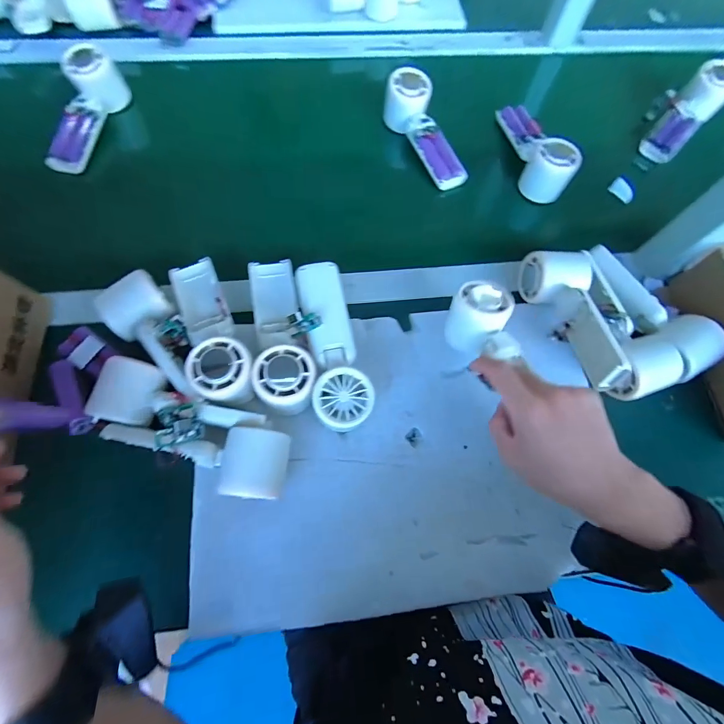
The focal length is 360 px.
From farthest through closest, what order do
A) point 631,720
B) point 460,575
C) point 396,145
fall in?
point 396,145
point 460,575
point 631,720

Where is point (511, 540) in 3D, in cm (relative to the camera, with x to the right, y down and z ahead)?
(13.8, 16.5, 33.6)

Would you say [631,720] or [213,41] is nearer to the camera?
[631,720]

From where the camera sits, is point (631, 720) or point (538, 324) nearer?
point (631, 720)

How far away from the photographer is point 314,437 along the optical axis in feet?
1.163

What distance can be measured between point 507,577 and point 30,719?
1.104ft

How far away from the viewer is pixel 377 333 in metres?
0.395

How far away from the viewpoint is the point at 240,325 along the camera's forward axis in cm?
36.8

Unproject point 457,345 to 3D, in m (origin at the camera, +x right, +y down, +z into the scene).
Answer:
(0.097, -0.017, 0.368)

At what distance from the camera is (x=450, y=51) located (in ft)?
1.997

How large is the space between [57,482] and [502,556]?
452mm

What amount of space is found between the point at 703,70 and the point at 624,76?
104mm

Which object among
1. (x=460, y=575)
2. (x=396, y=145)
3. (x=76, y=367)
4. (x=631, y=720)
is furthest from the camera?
(x=396, y=145)

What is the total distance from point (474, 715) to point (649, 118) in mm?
769

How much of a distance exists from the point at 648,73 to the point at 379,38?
430 mm

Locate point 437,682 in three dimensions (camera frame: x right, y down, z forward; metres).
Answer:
(0.055, 0.231, 0.261)

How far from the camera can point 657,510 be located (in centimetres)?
25.0

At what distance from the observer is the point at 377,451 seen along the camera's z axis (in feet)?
1.171

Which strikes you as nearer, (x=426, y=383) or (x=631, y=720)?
(x=631, y=720)

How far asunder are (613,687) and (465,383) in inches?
9.41

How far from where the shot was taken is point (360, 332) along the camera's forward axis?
1.289 ft

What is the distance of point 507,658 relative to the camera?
26.2 centimetres

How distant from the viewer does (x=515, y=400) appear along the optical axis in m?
0.275
